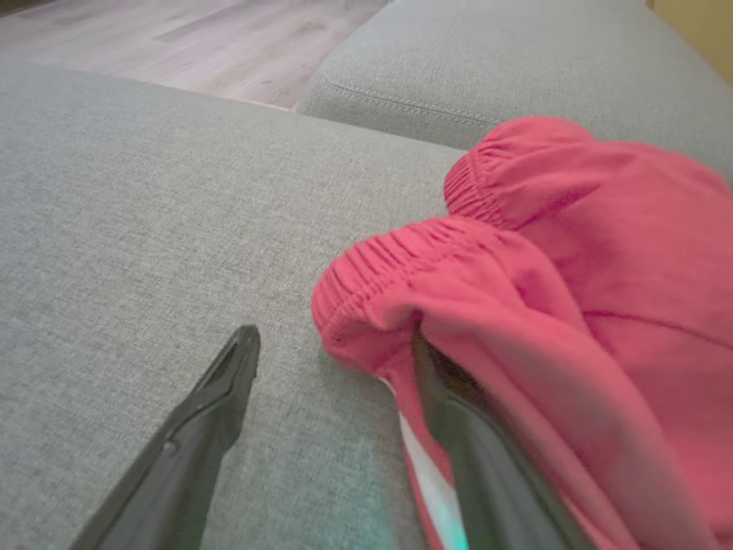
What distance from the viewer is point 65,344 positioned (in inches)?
4.31

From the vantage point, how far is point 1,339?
0.352 feet

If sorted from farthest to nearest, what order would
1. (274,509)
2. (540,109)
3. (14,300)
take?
(540,109) → (14,300) → (274,509)

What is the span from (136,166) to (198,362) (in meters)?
0.127

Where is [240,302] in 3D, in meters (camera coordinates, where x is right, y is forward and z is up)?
(-0.045, 0.130, -0.010)

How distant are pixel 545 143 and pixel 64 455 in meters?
0.185

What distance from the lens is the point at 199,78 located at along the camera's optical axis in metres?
1.217

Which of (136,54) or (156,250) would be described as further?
(136,54)

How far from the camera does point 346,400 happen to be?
110mm

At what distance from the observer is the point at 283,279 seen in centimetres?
14.0

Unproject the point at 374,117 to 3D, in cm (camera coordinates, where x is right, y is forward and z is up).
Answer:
(0.7, 42.2, 16.9)

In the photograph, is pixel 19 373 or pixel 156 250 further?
pixel 156 250

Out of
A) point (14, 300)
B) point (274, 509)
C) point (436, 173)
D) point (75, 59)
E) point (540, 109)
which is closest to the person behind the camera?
point (274, 509)

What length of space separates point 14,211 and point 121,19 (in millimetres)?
1981

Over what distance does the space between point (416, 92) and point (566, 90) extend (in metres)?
0.154

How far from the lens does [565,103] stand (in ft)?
1.335

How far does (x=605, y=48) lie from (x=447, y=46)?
0.212m

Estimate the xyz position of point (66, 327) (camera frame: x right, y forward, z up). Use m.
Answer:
(-0.099, 0.114, -0.017)

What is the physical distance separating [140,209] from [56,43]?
1.790 metres

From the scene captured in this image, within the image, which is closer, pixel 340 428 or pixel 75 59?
pixel 340 428

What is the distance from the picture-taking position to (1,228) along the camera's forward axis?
0.141m

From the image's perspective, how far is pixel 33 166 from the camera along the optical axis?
0.175 metres

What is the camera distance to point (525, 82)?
1.391 feet
